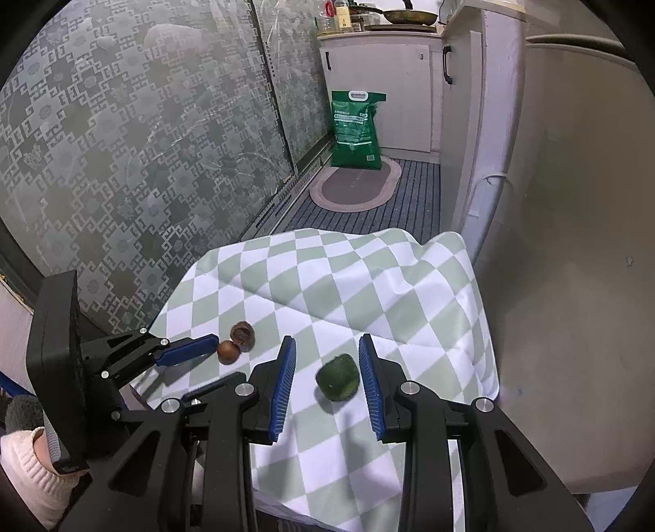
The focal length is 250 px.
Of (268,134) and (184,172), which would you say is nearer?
(184,172)

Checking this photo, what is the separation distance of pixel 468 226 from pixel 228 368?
0.483 metres

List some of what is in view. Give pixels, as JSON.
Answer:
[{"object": "patterned glass door", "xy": [123, 164]}, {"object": "pale appliance", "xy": [573, 205]}]

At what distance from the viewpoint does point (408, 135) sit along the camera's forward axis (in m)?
1.119

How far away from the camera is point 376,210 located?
38.83 inches

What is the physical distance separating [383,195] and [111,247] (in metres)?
1.009

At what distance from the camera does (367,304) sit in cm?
19.8

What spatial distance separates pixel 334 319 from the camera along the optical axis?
20.4 centimetres

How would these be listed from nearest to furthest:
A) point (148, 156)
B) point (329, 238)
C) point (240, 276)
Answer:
point (240, 276) < point (329, 238) < point (148, 156)

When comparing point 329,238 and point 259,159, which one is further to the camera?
point 259,159

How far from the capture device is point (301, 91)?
0.935 meters

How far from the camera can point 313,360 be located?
18.5 centimetres

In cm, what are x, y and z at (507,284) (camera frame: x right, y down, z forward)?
(26.0, 1.2, 29.4)

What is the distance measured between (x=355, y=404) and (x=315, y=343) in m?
0.059

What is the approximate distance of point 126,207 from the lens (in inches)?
15.37

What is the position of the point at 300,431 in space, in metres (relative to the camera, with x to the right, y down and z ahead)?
(-0.018, 0.107, 0.148)

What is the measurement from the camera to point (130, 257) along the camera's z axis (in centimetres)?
42.8

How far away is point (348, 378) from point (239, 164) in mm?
747
